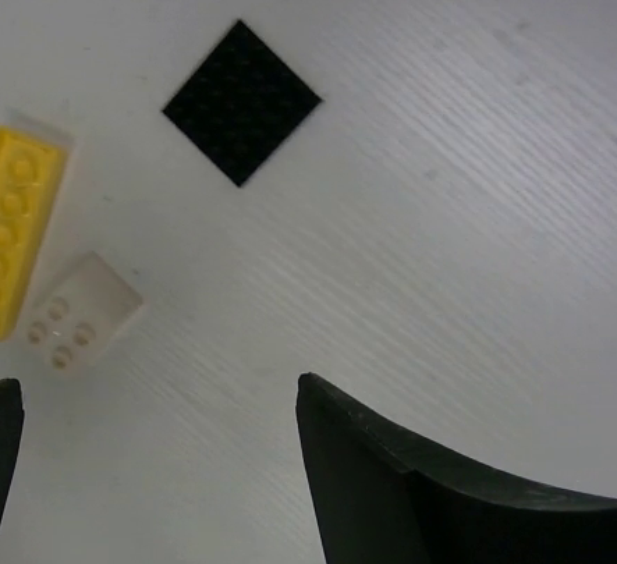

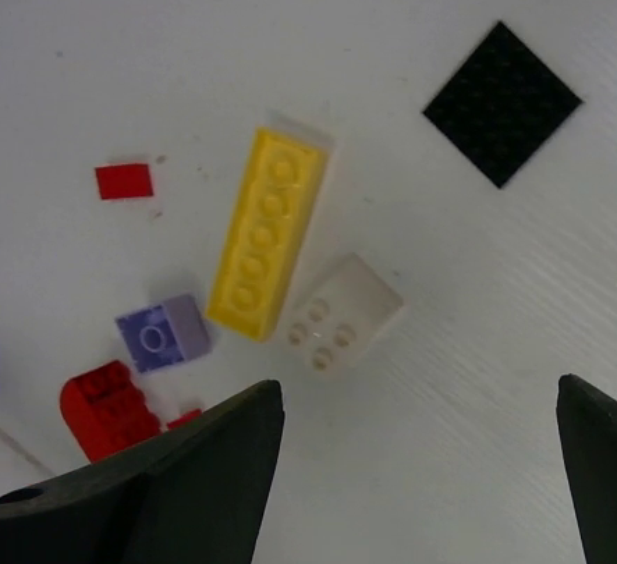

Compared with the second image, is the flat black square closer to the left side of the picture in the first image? yes
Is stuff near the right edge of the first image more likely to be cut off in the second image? yes
